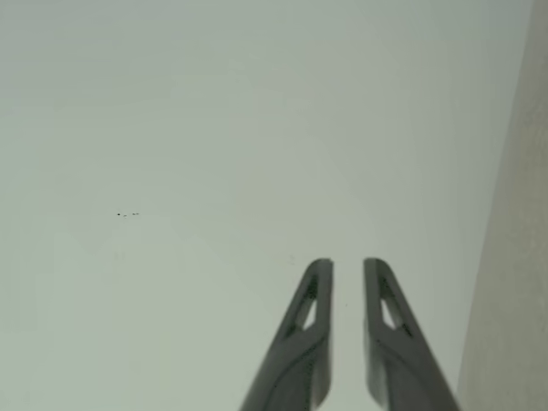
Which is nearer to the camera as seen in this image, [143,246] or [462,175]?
[462,175]

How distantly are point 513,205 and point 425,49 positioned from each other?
29.7 cm

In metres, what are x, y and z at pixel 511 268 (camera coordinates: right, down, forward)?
(0.183, 0.047, 0.318)

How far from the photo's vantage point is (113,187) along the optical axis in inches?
26.63

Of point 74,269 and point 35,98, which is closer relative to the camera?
point 35,98

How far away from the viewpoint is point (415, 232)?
25.33 inches

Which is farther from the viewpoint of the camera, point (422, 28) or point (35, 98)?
point (35, 98)

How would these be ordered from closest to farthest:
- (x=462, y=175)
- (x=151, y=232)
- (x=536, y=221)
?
(x=536, y=221) < (x=462, y=175) < (x=151, y=232)

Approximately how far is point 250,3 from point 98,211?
1.184ft

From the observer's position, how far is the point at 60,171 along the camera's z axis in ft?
2.20

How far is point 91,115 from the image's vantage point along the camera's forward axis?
0.64 metres

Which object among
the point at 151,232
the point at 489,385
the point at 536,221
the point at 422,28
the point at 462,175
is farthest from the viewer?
the point at 151,232

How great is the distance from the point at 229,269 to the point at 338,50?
1.151 ft

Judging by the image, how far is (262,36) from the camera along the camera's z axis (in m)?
0.58

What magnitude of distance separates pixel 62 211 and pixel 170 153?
18.5 centimetres

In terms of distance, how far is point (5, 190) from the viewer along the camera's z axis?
68.8cm

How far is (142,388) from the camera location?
0.82 meters

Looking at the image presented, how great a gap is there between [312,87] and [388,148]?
0.13 metres

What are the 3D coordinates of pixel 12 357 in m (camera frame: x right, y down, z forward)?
(-0.450, 0.265, 0.815)

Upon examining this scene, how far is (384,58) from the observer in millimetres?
561

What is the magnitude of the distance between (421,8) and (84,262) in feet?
1.96

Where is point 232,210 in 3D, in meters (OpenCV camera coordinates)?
(-0.059, 0.008, 0.670)

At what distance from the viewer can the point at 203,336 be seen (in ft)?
2.46
